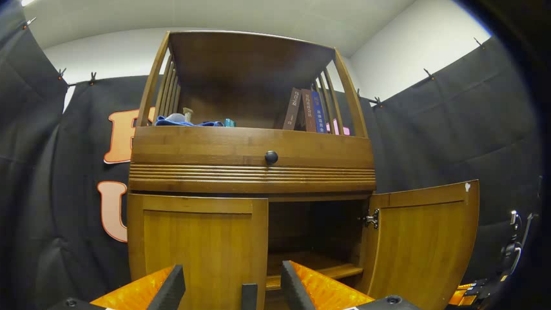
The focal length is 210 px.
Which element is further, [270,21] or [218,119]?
[270,21]

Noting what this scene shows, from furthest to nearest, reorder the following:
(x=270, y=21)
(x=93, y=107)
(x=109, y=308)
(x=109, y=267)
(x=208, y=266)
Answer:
(x=270, y=21), (x=93, y=107), (x=109, y=267), (x=208, y=266), (x=109, y=308)

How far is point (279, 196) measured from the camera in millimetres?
400

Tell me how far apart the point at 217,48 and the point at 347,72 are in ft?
1.507

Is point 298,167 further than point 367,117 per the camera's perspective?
No

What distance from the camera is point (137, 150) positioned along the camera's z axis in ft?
1.118

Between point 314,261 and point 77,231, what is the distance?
1032 mm

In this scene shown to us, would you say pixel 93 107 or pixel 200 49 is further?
pixel 93 107

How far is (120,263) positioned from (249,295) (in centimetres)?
78.0

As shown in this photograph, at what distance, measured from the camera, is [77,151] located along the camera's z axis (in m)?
0.663

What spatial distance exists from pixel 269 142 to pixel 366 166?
9.72 inches

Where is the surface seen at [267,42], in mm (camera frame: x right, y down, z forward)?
(-6, -451, 629)

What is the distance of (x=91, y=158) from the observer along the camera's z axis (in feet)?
2.253

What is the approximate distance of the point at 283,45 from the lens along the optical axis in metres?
0.647

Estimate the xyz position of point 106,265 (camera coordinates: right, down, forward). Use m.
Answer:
(-0.776, 0.595, 0.594)

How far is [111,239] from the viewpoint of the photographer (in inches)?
25.07

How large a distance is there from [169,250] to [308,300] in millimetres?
343

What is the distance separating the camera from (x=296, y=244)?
0.696 metres

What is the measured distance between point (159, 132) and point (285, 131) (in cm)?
26.2

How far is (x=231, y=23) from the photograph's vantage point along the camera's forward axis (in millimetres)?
1783

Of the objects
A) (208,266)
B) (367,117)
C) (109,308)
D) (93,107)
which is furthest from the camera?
(367,117)

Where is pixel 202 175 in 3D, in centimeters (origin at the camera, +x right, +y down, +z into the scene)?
(-13.4, 4.3, 36.1)

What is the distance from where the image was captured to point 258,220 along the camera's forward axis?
0.389m
